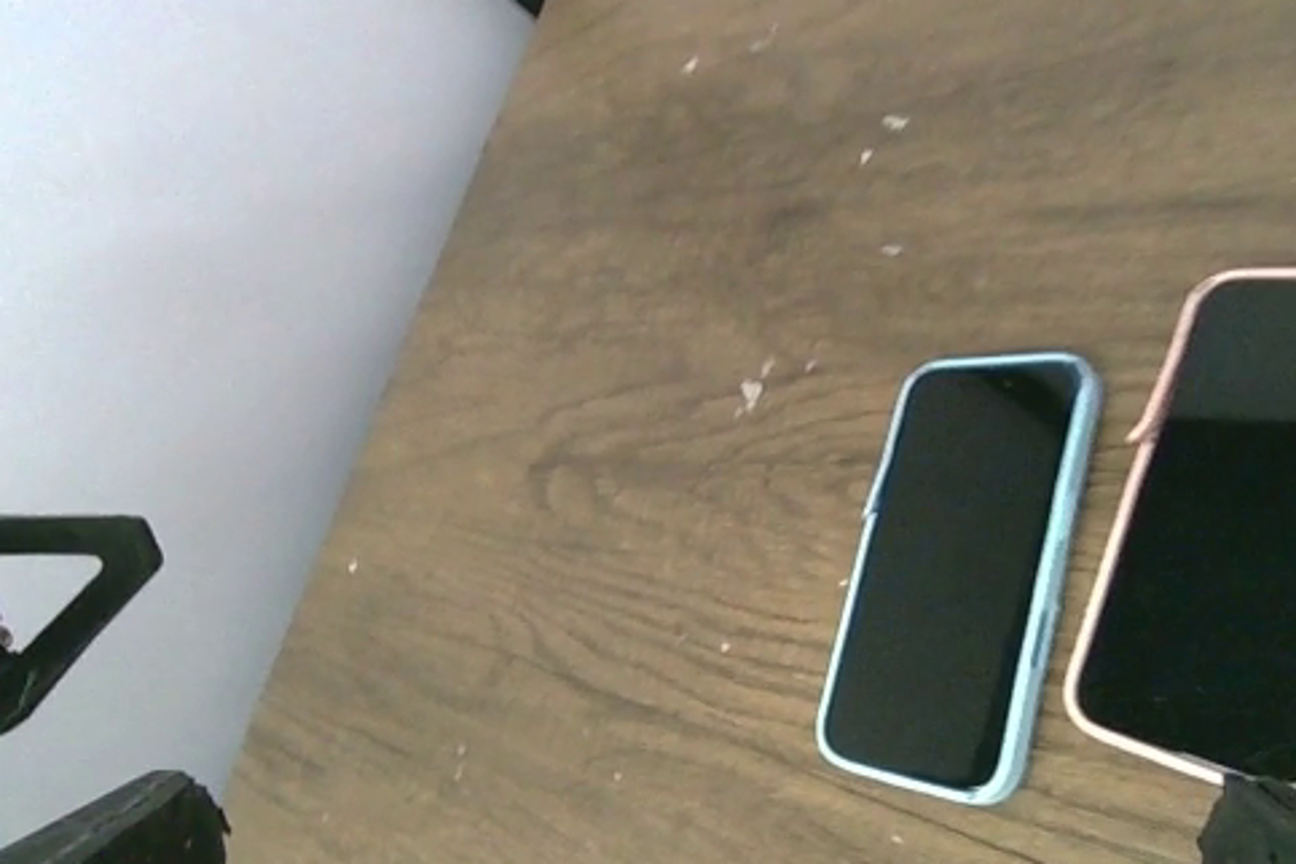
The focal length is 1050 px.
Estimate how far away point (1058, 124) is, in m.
0.41
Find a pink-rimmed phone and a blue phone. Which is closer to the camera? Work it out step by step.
Pink-rimmed phone: at (1294, 436), depth ≈ 29.5 cm
Blue phone: at (943, 650), depth ≈ 34.6 cm
Compare the depths: 29.5 < 34.6
Closer to the camera: pink-rimmed phone
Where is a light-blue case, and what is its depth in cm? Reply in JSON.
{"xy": [1085, 411], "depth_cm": 34.2}
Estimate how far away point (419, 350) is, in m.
0.71
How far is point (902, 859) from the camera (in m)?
0.34
